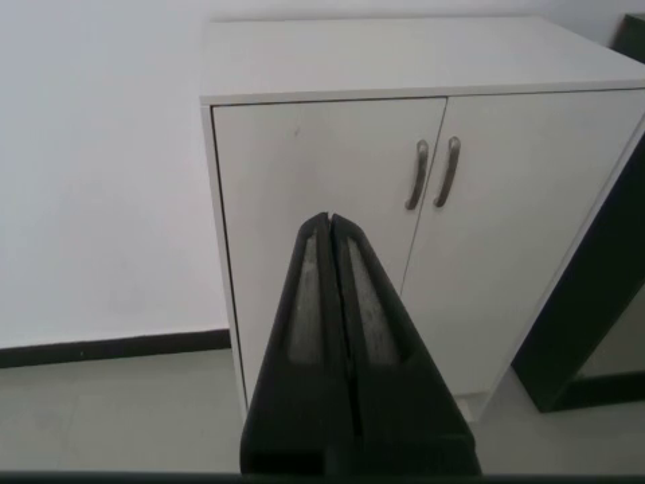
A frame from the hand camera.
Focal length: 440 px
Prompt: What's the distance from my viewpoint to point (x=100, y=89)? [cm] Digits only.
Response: 60.7

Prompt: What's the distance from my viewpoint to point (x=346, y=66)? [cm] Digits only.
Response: 44.9

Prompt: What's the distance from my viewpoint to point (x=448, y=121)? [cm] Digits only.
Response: 44.5

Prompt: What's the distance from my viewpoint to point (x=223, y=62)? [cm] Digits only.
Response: 44.8

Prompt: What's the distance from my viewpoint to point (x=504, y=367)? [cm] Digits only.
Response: 78.3

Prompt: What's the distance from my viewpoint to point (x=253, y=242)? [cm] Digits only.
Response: 48.5

